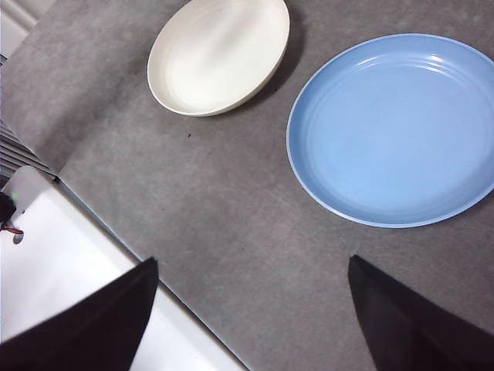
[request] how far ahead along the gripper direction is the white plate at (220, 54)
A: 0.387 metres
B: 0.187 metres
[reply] A
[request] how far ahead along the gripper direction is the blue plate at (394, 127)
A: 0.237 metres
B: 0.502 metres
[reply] A
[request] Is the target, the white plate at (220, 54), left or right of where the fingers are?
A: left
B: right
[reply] A
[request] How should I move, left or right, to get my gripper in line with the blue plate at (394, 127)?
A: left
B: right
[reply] B
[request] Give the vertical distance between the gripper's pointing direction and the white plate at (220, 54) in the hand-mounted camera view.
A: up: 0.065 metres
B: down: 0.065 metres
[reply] A
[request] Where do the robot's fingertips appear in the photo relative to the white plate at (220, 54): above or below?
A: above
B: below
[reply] B
